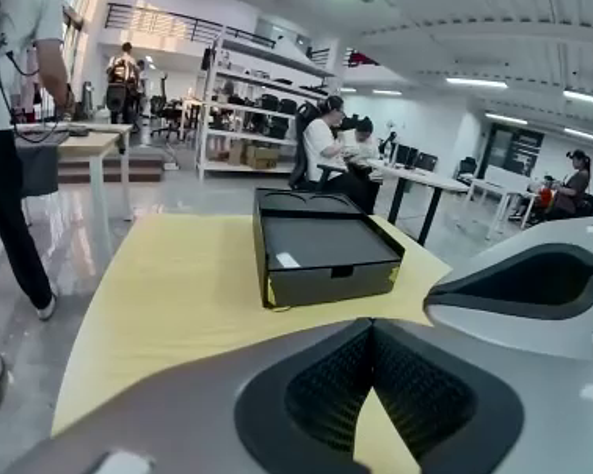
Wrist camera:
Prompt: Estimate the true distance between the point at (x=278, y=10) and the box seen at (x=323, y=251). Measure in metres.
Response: It comes to 12.03 meters.

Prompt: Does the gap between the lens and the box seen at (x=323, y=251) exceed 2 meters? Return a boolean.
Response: false

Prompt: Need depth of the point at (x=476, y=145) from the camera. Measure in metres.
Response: I'd say 11.89 meters.

